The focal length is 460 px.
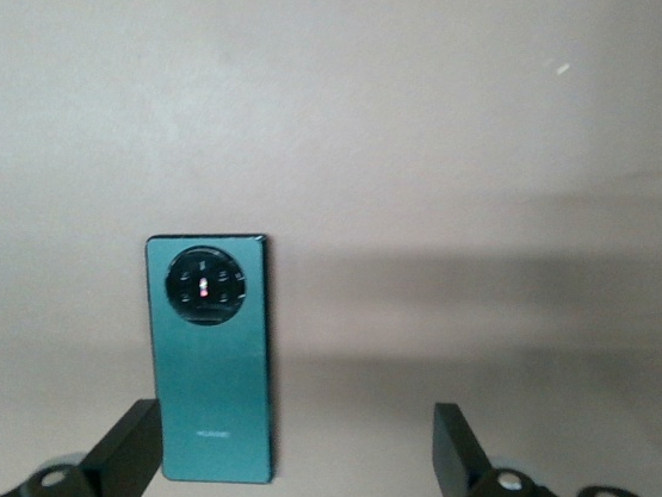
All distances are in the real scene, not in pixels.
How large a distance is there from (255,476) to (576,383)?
207 mm

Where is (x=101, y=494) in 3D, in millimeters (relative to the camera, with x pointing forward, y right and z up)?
(113, -56, -60)

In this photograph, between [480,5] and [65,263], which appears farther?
[65,263]

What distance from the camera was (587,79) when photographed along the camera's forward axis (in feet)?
0.840

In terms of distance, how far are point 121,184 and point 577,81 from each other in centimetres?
27.1

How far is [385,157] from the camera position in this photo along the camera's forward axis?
267mm

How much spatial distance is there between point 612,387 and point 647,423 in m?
0.031

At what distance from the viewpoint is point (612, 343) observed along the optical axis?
274 millimetres

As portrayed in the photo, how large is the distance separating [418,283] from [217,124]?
0.150m

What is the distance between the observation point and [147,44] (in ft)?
0.867

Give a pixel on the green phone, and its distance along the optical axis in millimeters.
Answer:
[211, 358], 279 millimeters

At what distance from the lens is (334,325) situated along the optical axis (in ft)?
0.925

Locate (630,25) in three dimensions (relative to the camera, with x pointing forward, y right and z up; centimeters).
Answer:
(25.1, 16.5, 12.3)

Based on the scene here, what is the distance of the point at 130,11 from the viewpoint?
26.2 centimetres

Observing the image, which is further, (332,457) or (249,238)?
(332,457)

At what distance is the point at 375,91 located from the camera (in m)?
0.262

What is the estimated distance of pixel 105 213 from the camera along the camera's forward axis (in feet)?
0.914
